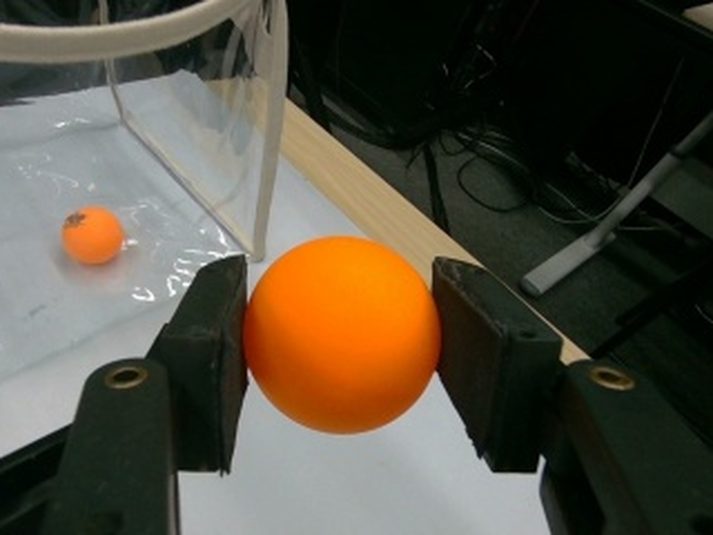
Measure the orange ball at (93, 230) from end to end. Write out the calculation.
Actual size ≈ 4.0 cm
Opposite edges: (93, 206), (93, 264)
Apparent size = 264 - 206 = 58 px
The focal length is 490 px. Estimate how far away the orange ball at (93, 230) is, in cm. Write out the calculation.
Depth = focal length × actual size / apparent size = 490 × 4.0 / 58 = 33.8 cm
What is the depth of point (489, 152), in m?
1.805
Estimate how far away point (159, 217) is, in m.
0.391
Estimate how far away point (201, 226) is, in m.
0.394
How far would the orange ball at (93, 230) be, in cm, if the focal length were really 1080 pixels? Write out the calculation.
Depth = focal length × actual size / apparent size = 1080 × 4.0 / 58 = 74.5 cm
